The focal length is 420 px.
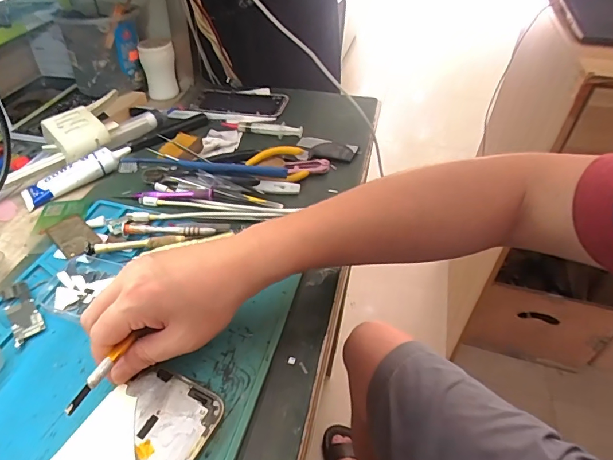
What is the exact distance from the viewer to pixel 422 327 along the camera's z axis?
4.056 feet

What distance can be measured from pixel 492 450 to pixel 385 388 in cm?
13.9

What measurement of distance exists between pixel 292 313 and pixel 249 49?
1.753 feet

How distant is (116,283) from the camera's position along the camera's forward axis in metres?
0.27

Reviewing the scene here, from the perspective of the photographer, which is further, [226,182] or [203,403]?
[226,182]

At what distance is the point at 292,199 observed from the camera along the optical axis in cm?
46.9

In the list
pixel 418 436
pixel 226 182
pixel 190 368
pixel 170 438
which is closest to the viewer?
pixel 170 438

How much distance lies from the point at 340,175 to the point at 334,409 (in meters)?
0.75

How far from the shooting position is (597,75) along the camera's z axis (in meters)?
0.67

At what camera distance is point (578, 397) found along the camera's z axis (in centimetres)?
116.0

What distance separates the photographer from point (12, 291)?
34.1 cm

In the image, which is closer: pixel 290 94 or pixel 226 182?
pixel 226 182

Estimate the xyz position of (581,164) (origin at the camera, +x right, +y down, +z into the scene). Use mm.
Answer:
(193, -47, 337)

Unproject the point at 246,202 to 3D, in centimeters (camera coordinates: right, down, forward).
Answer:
(-6.8, -3.1, 45.5)

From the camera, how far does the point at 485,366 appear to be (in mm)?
1200

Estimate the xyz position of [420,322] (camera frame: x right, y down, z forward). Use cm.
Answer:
(30.6, 25.5, 123.1)

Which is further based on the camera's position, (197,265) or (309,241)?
(309,241)

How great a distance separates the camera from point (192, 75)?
2.228ft

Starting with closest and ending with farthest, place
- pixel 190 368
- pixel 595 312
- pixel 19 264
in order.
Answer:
pixel 190 368 → pixel 19 264 → pixel 595 312

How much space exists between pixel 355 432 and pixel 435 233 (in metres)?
0.47

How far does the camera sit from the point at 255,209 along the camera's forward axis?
0.45m

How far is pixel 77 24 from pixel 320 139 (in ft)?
1.24

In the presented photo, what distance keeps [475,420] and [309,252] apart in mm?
363
